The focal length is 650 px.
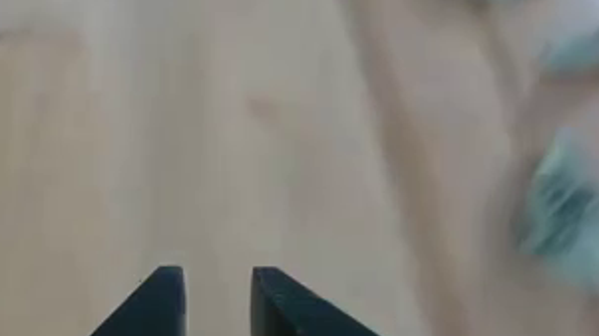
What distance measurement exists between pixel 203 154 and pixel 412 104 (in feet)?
0.222

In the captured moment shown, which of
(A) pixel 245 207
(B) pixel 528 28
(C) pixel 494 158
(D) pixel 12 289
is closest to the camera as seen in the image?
(D) pixel 12 289

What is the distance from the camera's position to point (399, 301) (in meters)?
0.185

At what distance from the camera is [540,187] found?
0.201 metres

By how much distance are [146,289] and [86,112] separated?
0.112m

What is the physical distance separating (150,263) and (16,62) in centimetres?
8.0

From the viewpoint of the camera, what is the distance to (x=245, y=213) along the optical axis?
0.188 m

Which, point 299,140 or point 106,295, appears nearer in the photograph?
point 106,295

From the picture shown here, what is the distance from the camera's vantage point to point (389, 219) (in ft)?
0.639

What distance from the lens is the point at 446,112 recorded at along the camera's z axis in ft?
0.702

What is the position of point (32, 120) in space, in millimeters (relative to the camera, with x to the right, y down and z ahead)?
(-81, -15, 188)

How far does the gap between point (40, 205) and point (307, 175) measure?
7.8 cm

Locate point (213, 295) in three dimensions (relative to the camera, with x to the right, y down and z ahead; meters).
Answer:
(-0.024, 0.035, 0.176)

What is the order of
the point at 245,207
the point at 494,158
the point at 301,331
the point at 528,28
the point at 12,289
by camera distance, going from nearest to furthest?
the point at 301,331 < the point at 12,289 < the point at 245,207 < the point at 494,158 < the point at 528,28

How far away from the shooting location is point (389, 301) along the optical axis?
184 millimetres

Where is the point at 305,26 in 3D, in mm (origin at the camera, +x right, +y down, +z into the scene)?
(1, -46, 220)

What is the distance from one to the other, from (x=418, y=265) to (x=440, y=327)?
0.058 ft

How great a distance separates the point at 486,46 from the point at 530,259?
7.2cm

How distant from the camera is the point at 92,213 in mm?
179

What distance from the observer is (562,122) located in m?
0.219

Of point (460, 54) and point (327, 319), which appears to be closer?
point (327, 319)

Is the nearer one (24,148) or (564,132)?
(24,148)

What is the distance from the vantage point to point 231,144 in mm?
197
